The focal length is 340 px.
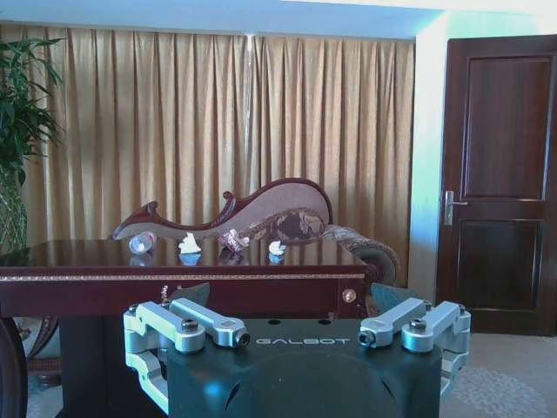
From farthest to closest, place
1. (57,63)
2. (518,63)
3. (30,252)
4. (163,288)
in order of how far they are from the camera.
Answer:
(57,63)
(518,63)
(30,252)
(163,288)

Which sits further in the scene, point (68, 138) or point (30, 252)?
point (68, 138)

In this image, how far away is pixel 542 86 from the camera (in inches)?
87.42

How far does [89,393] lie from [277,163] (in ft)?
7.530

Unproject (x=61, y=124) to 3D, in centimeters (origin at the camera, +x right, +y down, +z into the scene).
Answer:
(-188.4, -76.8, 297.1)

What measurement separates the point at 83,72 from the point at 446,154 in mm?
3031

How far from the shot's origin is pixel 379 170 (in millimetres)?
3273

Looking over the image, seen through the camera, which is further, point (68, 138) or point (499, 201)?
point (68, 138)

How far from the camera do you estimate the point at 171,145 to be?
10.060ft

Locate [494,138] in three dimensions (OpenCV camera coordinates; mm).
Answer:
(1479, -494, 2279)

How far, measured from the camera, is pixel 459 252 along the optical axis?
236.1cm

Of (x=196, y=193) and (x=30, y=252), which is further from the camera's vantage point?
(x=196, y=193)

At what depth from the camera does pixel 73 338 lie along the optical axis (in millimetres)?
1406

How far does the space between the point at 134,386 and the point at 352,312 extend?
1.013m

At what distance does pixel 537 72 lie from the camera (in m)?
2.217

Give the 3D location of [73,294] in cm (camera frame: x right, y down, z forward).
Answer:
(-59.8, 24.8, 100.1)

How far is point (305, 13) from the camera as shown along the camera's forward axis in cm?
247.7

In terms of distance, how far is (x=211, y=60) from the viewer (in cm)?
303.6

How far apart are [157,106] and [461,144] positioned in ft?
8.149

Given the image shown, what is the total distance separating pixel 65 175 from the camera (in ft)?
9.888

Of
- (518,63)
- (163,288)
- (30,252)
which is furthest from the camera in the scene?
(518,63)

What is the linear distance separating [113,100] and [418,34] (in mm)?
2666

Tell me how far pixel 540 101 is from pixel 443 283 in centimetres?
136.6
